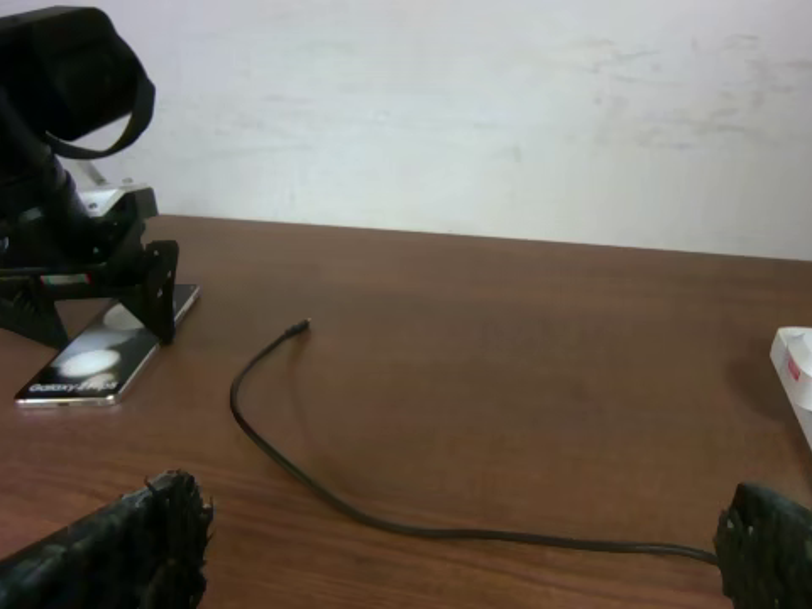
By how much, and which way, is the phone at x=92, y=371 off to the side of the gripper?

0.283 m to the left

Question for the scene: gripper goes 0.7 m ahead in its facing direction — is the phone at x=92, y=371 still beyond it? Answer yes or no.

no

